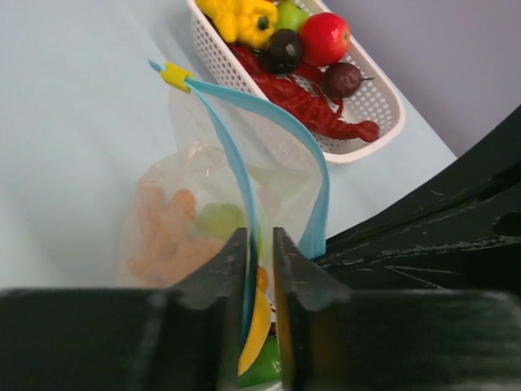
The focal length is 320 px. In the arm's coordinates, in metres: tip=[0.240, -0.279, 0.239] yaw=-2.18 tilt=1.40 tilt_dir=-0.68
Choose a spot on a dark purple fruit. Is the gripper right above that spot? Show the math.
Dark purple fruit: at (285, 50)
Spot straight below the gripper: (185, 311)
Gap right in the picture ~ 0.093 m
Gap up in the picture ~ 0.360 m
Picture right, in the arm's axes = (cos(yaw), sin(yaw)) = (cos(-2.18), sin(-2.18)) = (-0.572, -0.820)
Picture up, in the arm's axes = (-sin(yaw), cos(yaw)) = (0.820, -0.572)
Move = gap right * picture right + gap up * picture up = 0.093 * (-0.572, -0.820) + 0.360 * (0.820, -0.572) = (0.242, -0.282) m
Goal = tip + move = (0.240, -0.279) + (0.242, -0.282) = (0.482, -0.561) m
Distance to move = sqrt(0.242**2 + (-0.282)**2) = 0.372 m
Lined up (within 0.02 m)? 0.372 >= 0.02, so no
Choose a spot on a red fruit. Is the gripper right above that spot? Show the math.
Red fruit: at (324, 38)
Spot straight below the gripper: (185, 311)
Gap right in the picture ~ 0.147 m
Gap up in the picture ~ 0.382 m
Picture right, in the arm's axes = (cos(yaw), sin(yaw)) = (cos(-2.18), sin(-2.18)) = (-0.572, -0.820)
Picture up, in the arm's axes = (-sin(yaw), cos(yaw)) = (0.820, -0.572)
Move = gap right * picture right + gap up * picture up = 0.147 * (-0.572, -0.820) + 0.382 * (0.820, -0.572) = (0.229, -0.339) m
Goal = tip + move = (0.240, -0.279) + (0.229, -0.339) = (0.469, -0.618) m
Distance to move = sqrt(0.229**2 + (-0.339)**2) = 0.409 m
Lined up (within 0.02 m)? 0.409 >= 0.02, so no
